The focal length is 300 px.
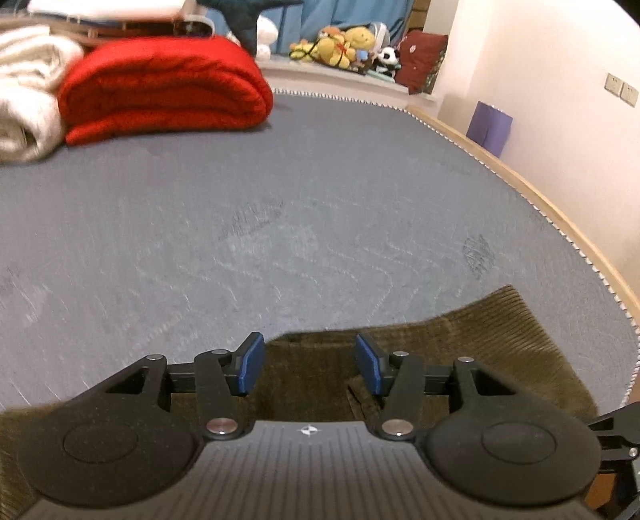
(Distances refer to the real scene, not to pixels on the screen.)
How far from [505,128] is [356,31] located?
2.914 ft

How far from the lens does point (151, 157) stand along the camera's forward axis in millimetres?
566

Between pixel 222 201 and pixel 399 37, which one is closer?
pixel 222 201

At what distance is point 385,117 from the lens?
3.878 ft

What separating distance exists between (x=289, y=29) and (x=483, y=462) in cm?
201.9

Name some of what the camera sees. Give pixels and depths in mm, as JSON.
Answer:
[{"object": "folded red blanket", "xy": [159, 84], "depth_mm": 556}, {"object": "grey mattress", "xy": [279, 224], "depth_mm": 462}]

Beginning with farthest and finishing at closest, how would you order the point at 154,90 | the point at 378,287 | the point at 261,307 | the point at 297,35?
the point at 297,35
the point at 154,90
the point at 378,287
the point at 261,307

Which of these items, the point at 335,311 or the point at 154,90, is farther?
the point at 154,90

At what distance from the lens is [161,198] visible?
45.9cm

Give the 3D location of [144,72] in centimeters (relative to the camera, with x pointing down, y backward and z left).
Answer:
(-46.1, -51.9, 39.9)

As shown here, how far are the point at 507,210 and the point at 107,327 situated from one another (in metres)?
0.934

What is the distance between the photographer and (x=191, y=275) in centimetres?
35.2

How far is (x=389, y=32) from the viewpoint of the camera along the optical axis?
150.2 cm

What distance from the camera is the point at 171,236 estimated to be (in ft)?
1.305

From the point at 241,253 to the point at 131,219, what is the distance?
0.650 feet

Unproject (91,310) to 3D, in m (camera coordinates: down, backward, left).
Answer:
(0.051, -0.278, 0.257)

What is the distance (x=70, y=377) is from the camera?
0.215 m

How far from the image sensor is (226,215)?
0.458m
